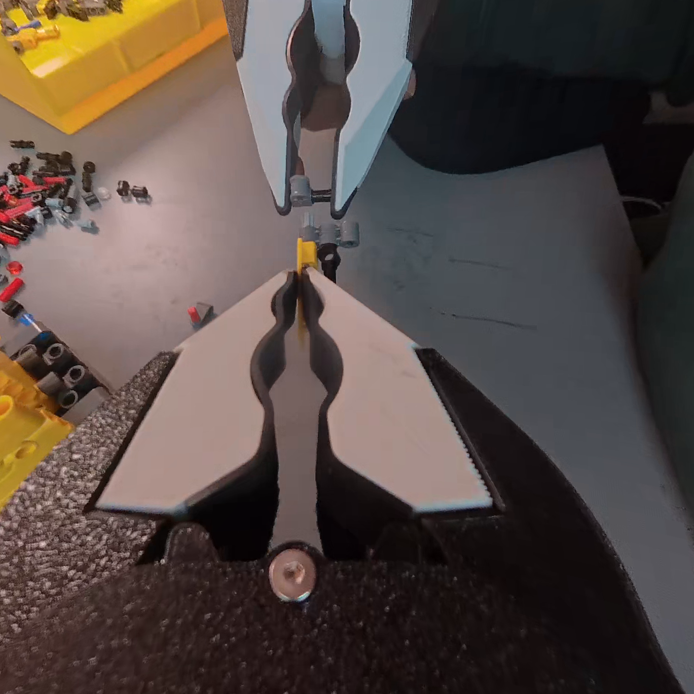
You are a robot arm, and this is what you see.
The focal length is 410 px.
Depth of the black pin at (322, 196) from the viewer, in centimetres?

15.7 cm.

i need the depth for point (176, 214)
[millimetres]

246 mm from the camera.

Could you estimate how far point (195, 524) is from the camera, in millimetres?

Roughly 61 mm.

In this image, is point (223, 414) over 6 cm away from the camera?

yes

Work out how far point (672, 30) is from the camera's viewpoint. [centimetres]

Its depth is about 26.4 cm.

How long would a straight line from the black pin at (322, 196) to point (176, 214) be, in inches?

It's about 5.4 in.

